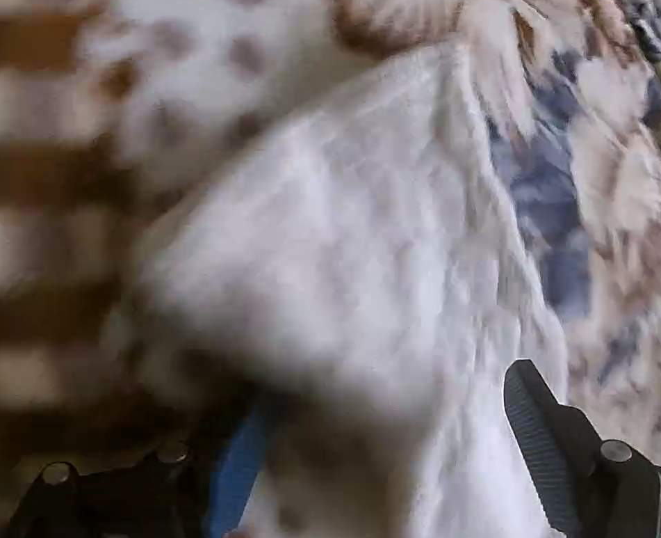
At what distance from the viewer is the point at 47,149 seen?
0.089 meters

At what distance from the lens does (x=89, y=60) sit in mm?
92

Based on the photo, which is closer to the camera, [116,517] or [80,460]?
[116,517]

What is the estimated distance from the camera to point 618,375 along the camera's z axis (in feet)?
0.904

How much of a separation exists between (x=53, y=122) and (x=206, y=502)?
0.094 metres

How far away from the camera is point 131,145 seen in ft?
0.333

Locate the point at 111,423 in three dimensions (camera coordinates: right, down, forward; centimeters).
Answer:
(-6.0, 4.1, 10.1)

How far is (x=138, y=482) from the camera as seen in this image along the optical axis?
7.2 centimetres

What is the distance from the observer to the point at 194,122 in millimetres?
110

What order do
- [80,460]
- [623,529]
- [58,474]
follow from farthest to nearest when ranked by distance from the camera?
[80,460]
[58,474]
[623,529]

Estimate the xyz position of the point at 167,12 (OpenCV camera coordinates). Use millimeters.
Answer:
(-49, -71, 102)

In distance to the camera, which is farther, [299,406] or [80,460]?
[299,406]

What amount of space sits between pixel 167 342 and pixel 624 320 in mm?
312

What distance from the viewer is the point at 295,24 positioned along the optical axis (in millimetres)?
123

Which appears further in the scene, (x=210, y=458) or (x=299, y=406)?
(x=299, y=406)

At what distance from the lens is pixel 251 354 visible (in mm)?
108

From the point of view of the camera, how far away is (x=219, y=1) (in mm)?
109

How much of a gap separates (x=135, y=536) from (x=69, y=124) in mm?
94

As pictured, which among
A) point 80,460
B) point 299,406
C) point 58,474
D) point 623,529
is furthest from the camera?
point 299,406

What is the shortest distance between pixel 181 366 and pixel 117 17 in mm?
97

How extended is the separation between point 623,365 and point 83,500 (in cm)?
35.1

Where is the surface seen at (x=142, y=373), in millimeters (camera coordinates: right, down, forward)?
(-51, 28, 105)
